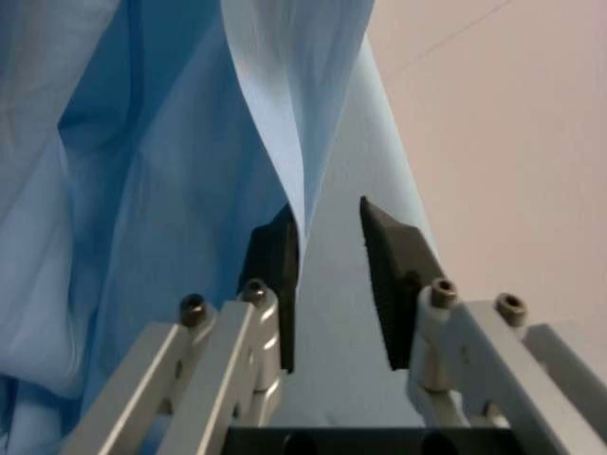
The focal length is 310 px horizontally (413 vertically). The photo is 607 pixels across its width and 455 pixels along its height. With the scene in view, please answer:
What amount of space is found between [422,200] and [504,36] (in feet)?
0.804

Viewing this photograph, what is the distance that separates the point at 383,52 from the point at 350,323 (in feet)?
1.166

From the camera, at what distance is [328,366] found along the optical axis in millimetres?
508

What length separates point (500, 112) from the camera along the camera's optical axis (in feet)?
1.668

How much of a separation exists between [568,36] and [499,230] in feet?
0.855

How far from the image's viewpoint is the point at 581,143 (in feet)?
1.609

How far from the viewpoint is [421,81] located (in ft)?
1.731

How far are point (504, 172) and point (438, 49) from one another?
0.190m

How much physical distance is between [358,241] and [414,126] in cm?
18.2

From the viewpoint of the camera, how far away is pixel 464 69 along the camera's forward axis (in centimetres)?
51.7

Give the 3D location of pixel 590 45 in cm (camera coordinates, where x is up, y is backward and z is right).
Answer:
(22.2, -49.1, 46.7)

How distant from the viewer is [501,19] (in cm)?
51.0

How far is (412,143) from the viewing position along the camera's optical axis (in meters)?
0.528

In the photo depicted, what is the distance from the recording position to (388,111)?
0.522m

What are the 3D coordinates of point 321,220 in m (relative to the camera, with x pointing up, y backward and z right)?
(0.012, -0.512, 0.035)

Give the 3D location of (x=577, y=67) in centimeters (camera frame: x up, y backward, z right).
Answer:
(19.7, -49.3, 44.8)

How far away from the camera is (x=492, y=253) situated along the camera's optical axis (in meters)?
0.508

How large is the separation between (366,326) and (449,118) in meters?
0.298
